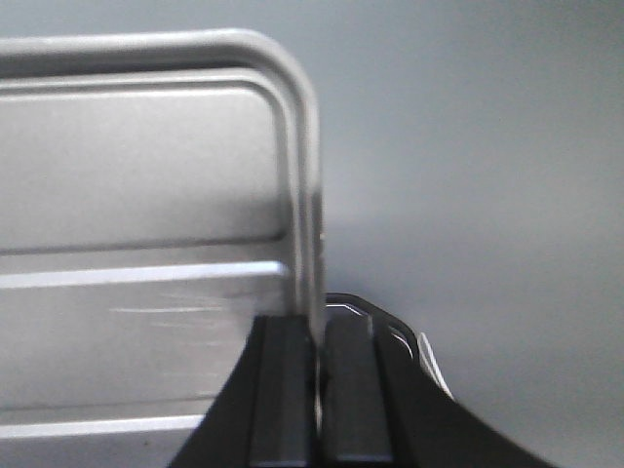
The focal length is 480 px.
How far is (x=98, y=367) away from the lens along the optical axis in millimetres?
126

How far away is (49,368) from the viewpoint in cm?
12.5

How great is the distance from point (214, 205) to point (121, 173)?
0.022m

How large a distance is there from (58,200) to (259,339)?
58mm

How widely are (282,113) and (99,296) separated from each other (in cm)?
6.3

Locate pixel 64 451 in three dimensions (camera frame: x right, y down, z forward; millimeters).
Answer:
(-68, 64, 133)

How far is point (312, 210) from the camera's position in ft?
0.374

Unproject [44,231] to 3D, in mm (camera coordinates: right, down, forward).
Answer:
(-63, 3, 115)

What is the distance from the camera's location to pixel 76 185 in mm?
112

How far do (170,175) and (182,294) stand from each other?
0.030 m

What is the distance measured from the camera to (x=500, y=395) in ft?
3.230

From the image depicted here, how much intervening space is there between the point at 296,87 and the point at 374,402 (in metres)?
0.067

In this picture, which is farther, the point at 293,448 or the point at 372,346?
the point at 372,346

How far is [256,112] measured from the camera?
0.110 m

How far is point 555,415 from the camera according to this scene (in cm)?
101.4

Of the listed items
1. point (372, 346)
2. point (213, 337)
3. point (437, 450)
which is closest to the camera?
point (437, 450)

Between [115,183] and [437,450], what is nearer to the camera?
[437,450]

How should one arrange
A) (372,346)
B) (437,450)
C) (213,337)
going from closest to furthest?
(437,450) → (372,346) → (213,337)

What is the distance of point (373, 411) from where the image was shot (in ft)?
0.268

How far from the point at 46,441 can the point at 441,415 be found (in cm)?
11.3

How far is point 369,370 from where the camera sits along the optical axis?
90mm

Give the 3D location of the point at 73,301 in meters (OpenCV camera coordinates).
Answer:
(-0.058, 0.021, 0.119)
